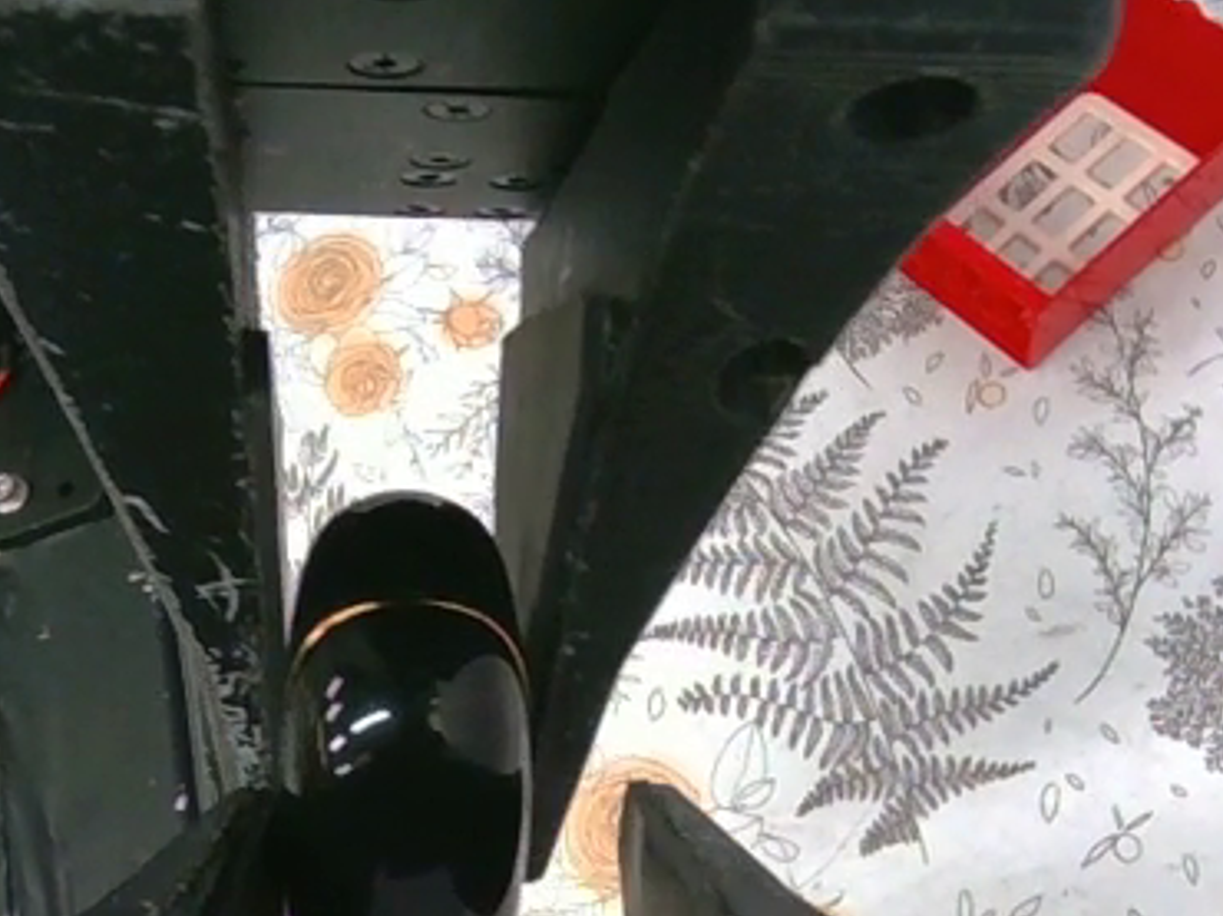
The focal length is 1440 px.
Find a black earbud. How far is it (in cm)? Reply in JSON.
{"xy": [401, 699], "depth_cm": 12.4}
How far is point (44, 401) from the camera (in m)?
0.49
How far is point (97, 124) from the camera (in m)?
0.09
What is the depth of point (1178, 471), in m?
0.38
